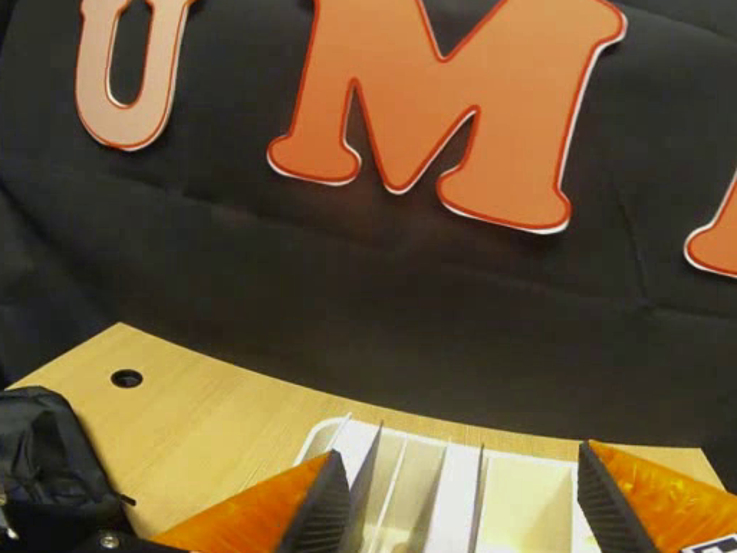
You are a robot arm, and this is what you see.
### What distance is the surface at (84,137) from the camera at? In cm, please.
63.4

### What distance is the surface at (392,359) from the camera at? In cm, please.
64.4

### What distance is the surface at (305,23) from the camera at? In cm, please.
45.4

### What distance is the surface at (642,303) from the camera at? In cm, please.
48.2

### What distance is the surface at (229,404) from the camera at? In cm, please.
66.1

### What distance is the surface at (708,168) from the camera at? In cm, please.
38.3

